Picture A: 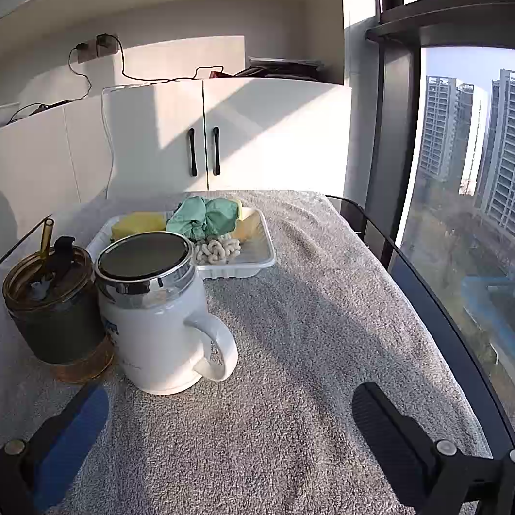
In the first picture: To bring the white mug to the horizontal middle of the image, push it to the right.
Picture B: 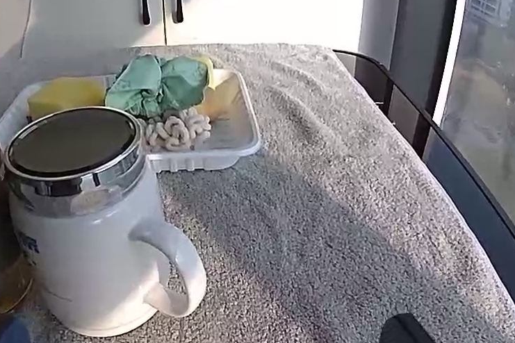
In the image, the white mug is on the left.
